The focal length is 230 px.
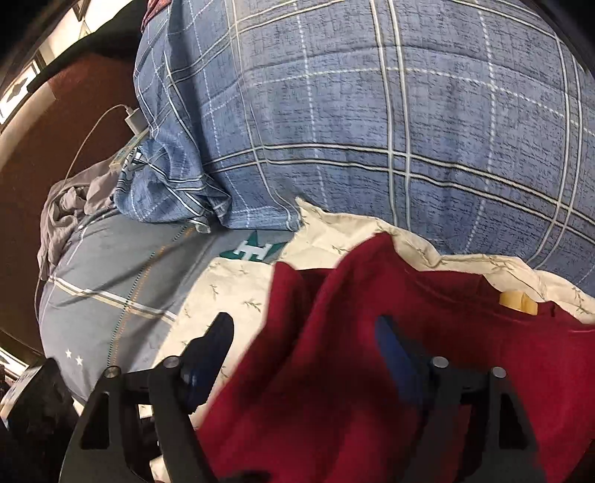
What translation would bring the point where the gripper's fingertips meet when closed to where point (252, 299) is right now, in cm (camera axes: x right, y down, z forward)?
(-4.7, 1.1, 8.7)

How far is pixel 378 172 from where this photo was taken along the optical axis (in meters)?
0.177

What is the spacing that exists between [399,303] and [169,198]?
0.325m

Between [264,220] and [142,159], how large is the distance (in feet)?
0.818

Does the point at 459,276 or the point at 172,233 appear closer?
the point at 459,276

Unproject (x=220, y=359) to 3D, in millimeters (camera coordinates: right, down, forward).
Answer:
(-33, 46, 85)

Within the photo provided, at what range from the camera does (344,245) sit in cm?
21.6

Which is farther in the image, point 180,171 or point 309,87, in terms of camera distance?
point 180,171

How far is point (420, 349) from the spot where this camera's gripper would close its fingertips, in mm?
71

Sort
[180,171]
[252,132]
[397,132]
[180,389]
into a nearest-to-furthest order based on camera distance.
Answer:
1. [180,389]
2. [397,132]
3. [252,132]
4. [180,171]

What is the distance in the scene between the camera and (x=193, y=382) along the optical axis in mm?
62

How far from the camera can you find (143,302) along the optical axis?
0.883 feet

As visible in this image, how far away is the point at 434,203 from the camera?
164 mm

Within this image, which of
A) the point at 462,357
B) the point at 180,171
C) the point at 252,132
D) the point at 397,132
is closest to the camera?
the point at 462,357

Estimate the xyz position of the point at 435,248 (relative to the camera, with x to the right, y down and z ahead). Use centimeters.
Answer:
(12.7, -0.3, 18.8)

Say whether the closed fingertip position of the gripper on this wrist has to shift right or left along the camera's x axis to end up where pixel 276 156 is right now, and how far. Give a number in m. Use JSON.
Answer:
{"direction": "left", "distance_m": 0.025}

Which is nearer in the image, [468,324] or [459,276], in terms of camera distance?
[468,324]

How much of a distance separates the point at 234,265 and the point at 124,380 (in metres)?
0.227

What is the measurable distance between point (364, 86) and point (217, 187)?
0.793ft

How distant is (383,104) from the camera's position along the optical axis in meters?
0.141

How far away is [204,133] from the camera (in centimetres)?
26.1

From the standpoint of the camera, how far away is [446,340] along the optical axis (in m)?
0.123

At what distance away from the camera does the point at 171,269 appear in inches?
11.99

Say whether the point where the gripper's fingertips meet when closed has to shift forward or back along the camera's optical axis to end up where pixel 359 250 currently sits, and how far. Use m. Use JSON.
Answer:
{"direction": "forward", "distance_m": 0.026}

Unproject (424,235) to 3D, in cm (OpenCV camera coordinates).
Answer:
(11.5, -1.4, 18.7)

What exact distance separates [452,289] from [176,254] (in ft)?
1.137

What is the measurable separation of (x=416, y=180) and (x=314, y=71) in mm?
127
